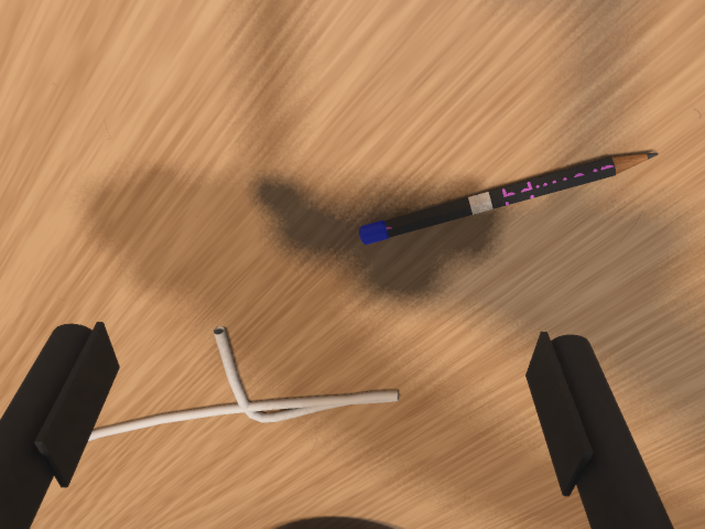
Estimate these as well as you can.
- Calculate the distance from the spot at (477, 397) to the spot at (670, 128). In inches, please.
= 6.6
- From the camera, how far is the pencil seen at (500, 197)? In inches, please.
= 8.6
- Would you say the spot at (477, 397) is behind the spot at (109, 107), depth-wise, from the camera's view? True or false?
= true
- Could you check which is nearer to the camera, the spot at (670, 128) or the spot at (513, 462)?
= spot at (670, 128)
- how far is the spot at (427, 220) from the pencil seen at (500, 197) in real life
In inches, please.
= 1.2
